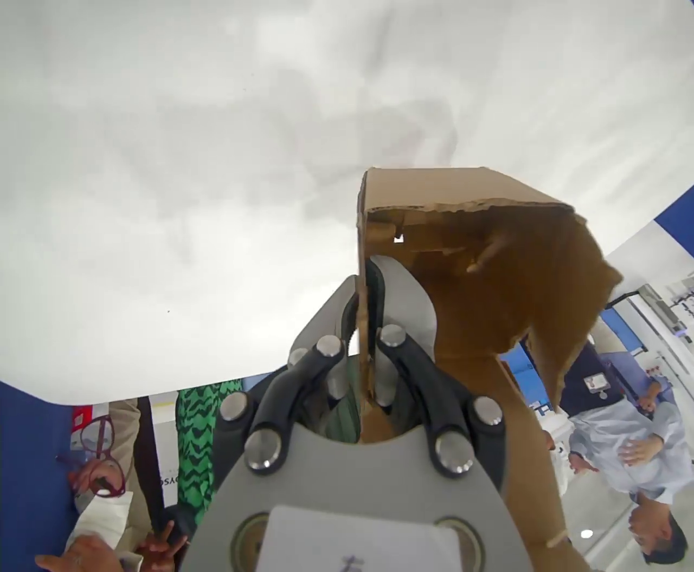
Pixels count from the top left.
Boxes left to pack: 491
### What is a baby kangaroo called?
A joey

### Please identify which of the spot at <231, 94> and the spot at <580, 512> is nearest the camera.
spot at <231, 94>

### In the actual world, the carton at <460, 270> is how far from the spot at <213, 68>? In cm, please. Leave out the unit.
18.5

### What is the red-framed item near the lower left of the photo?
A pair of glasses

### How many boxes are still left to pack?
There are 491 boxes left to pack.

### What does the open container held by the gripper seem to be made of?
It seems to be made of cardboard.

### Is the spot at <172, 91> or the carton at <460, 270> the nearer one?
spot at <172, 91>

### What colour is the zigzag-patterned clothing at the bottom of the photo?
It is green and black.

### Looking at this photo, what's the depth of the spot at <213, 68>? In cm, please. Leave out the unit.
11.6

